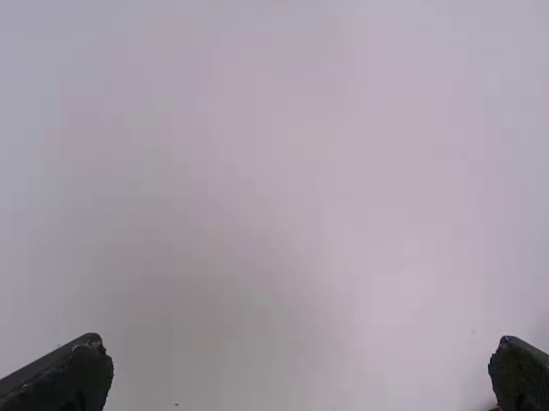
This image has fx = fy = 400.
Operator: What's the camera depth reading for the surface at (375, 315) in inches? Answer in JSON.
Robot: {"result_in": 9.1}
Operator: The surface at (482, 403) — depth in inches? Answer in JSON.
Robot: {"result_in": 8.7}
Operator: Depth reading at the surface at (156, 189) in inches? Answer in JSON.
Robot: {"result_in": 9.5}
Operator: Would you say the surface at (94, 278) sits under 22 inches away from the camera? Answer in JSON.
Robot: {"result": true}
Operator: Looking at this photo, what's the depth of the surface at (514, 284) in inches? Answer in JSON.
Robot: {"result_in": 9.2}
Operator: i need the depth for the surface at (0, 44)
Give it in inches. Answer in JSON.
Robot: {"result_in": 10.1}
